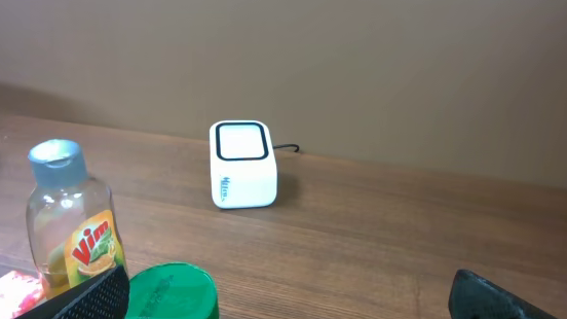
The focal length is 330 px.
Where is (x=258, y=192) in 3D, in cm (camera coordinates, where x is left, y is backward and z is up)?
(3.4, -45.5, -4.5)

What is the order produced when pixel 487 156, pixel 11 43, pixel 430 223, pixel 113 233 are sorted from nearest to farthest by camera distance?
pixel 113 233
pixel 430 223
pixel 487 156
pixel 11 43

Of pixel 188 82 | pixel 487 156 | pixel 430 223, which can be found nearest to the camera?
pixel 430 223

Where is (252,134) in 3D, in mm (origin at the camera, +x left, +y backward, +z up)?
(46, -495, 37)

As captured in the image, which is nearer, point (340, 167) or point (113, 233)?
point (113, 233)

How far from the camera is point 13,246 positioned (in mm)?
372

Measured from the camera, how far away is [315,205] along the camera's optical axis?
47.9cm

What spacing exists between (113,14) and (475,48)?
24.78 inches

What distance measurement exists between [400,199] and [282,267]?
236 mm

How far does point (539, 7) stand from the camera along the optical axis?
0.470 metres

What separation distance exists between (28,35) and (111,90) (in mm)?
197

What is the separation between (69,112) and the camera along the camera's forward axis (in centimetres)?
73.2

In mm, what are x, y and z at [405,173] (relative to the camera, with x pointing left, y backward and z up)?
(-215, -584, -25)

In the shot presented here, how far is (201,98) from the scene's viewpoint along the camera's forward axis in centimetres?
64.8

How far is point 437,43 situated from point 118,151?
57.2 cm

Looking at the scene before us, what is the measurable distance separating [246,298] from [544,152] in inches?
21.52

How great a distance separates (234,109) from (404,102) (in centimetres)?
30.9

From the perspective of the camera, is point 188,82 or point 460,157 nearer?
point 460,157

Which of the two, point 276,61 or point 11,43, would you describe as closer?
point 276,61

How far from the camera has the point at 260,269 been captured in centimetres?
35.8

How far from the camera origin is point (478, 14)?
0.490 meters

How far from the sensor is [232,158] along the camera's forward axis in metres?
0.453

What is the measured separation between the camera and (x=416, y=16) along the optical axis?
51.0 centimetres
